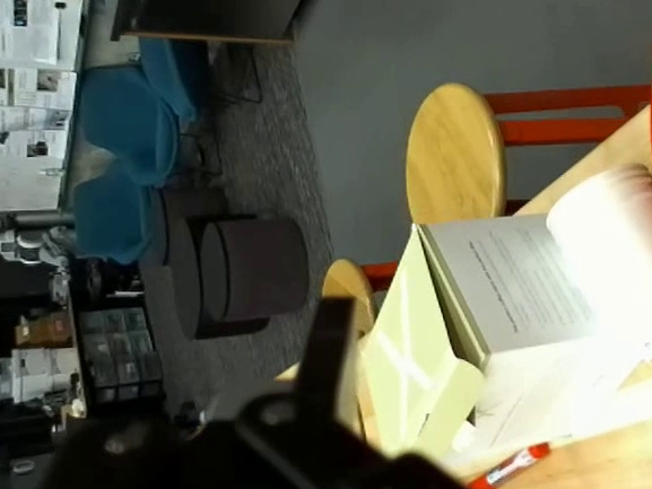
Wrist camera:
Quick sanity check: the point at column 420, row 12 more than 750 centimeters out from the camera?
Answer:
No.
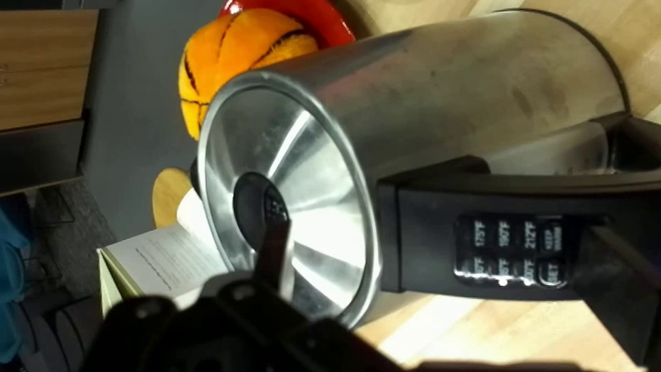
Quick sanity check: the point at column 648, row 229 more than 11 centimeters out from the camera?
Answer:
Yes.
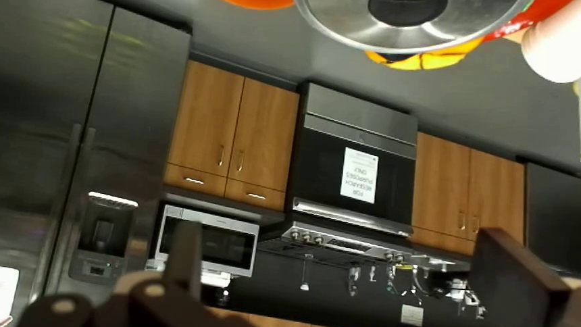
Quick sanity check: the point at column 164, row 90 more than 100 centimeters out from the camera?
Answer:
Yes.
